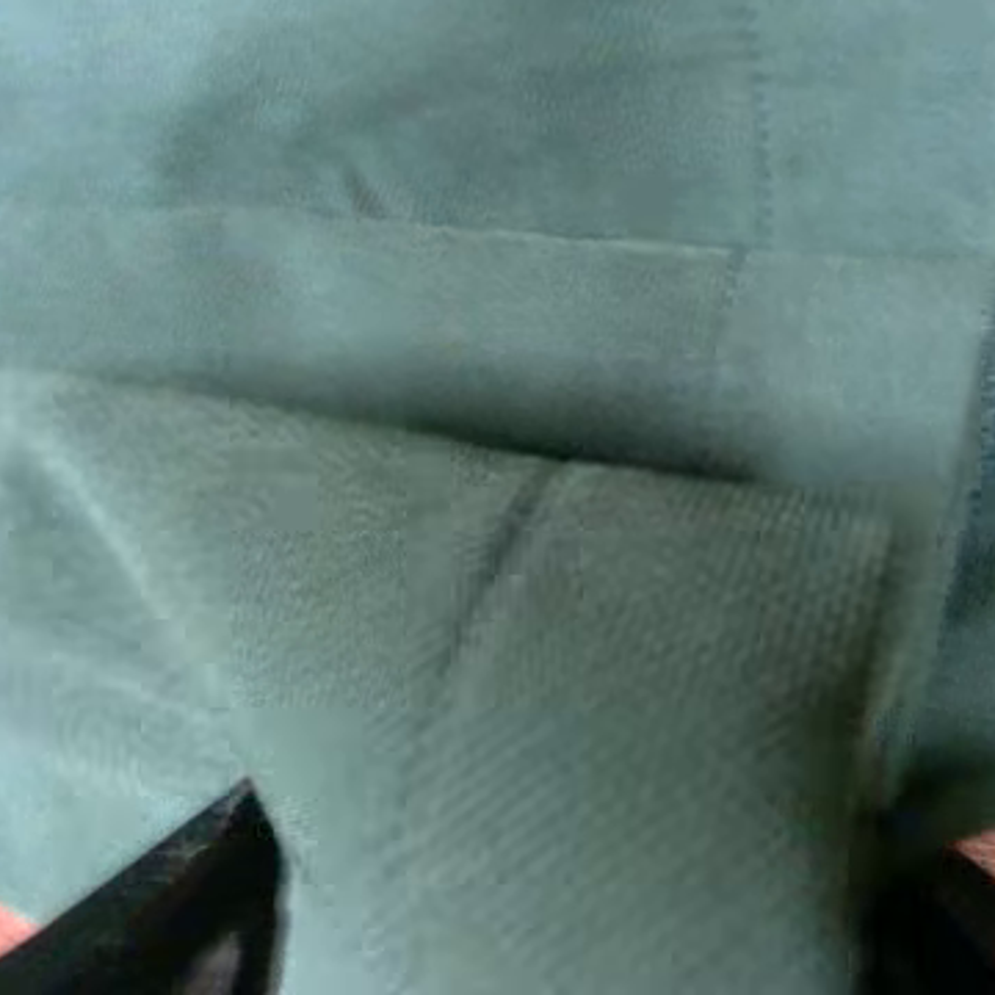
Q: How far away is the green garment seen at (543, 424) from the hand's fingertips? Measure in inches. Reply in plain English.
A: The straight-line distance between the gripper tips and the green garment seen at (543, 424) is 1.7 inches.
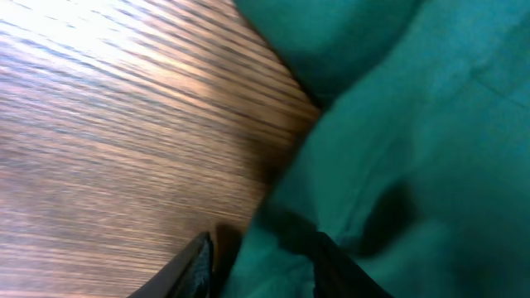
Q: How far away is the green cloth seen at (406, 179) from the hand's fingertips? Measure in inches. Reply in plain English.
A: The straight-line distance between the gripper tips and the green cloth seen at (406, 179) is 2.9 inches.
